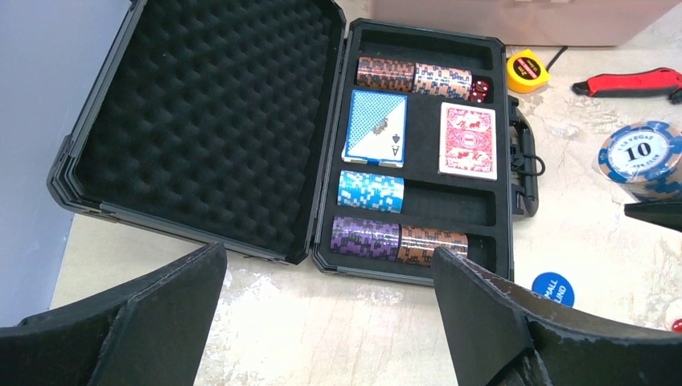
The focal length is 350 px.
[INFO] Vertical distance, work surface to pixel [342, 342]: 0.0 cm
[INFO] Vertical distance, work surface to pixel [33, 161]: 4.2 cm
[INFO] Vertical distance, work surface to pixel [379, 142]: 6.3 cm
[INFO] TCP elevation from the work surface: 26.0 cm
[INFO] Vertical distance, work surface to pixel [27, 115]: 6.4 cm
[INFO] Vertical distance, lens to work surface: 40.8 cm
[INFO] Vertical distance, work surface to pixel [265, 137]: 8.5 cm
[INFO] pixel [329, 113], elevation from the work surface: 5.8 cm
